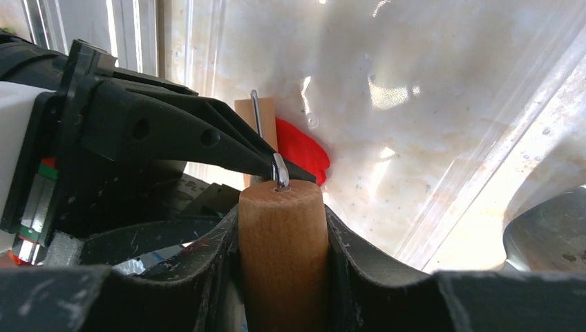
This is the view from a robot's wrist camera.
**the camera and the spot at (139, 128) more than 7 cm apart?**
yes

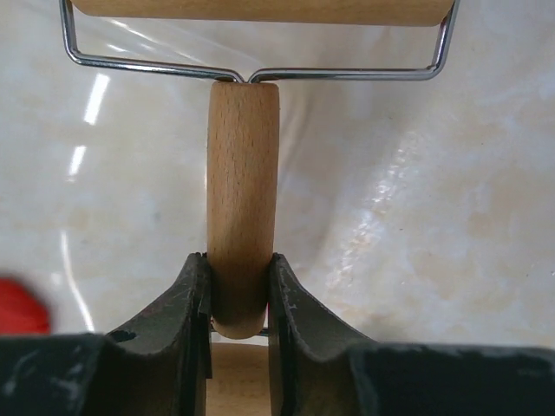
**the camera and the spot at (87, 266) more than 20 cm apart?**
yes

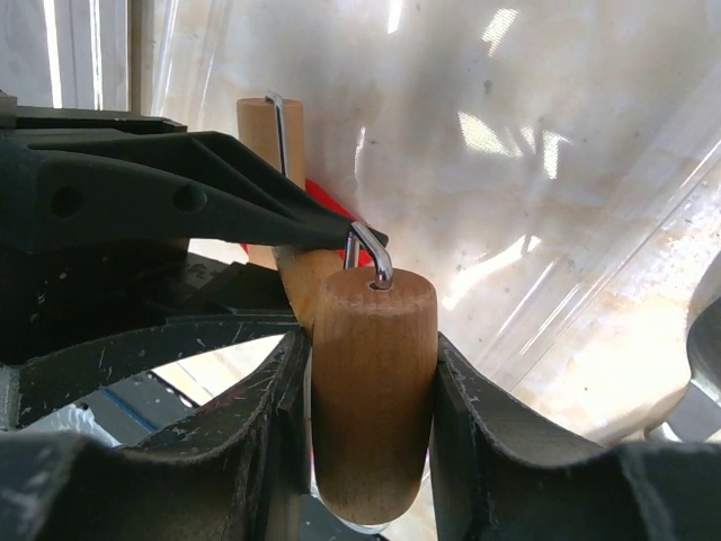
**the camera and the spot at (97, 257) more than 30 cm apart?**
no

